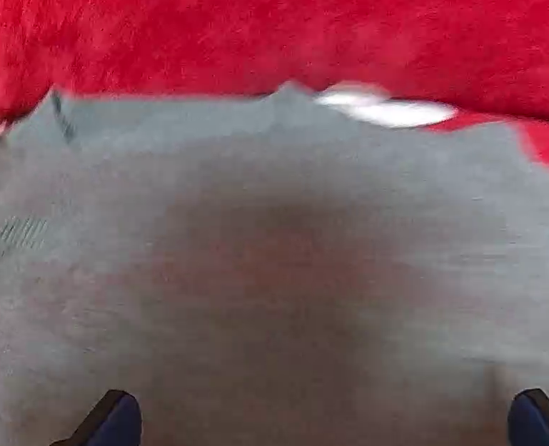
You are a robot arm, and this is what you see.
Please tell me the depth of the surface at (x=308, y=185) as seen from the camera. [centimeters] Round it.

19 centimeters

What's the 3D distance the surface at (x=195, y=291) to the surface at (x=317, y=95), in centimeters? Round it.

12 centimeters

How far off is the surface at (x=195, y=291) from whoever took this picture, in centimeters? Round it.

17 centimeters

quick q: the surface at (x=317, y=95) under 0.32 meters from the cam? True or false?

true

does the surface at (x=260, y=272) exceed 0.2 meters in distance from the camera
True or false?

false

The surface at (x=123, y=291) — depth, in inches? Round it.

7 inches

